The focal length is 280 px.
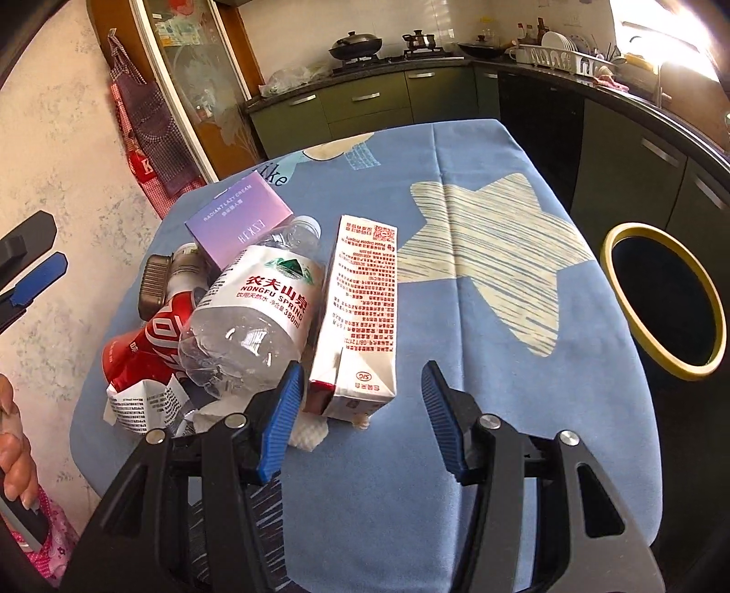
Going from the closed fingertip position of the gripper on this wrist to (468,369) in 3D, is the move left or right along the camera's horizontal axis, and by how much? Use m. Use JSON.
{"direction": "right", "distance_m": 0.062}

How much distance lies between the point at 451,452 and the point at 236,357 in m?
0.096

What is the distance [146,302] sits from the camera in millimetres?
203

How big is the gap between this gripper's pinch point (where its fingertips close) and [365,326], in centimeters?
2.3

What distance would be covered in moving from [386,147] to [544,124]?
860 mm

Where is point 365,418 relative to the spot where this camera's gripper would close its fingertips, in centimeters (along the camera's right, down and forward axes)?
(0.1, 2.6, 0.7)

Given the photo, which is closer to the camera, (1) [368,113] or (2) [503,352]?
(2) [503,352]

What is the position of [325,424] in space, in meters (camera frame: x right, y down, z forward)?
(-0.021, 0.072, 0.146)

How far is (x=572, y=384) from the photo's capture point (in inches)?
4.92

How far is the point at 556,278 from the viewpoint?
0.569ft

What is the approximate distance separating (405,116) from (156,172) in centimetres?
127.5

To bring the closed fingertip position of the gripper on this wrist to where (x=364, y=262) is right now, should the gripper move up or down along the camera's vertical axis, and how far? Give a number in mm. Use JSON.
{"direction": "up", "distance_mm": 56}

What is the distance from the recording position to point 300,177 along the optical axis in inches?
15.16

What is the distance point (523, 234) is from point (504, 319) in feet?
0.312

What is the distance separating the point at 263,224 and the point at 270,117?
1.460m

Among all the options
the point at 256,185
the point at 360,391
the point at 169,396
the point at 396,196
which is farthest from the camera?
the point at 396,196

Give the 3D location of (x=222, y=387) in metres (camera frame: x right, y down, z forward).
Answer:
(-0.074, 0.047, 0.131)

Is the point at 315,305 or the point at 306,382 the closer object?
the point at 306,382

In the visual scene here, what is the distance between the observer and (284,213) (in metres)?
0.216

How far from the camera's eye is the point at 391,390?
0.380 feet

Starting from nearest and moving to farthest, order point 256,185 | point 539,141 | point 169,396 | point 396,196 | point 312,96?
1. point 169,396
2. point 256,185
3. point 396,196
4. point 539,141
5. point 312,96

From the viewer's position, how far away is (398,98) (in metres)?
1.213

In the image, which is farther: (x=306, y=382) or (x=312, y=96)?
(x=312, y=96)

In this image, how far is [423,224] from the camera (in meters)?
0.247

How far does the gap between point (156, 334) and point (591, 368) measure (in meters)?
0.281

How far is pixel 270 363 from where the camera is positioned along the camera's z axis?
0.120 meters

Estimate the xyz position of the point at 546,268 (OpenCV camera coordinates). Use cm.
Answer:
(14.3, -2.3, 18.2)
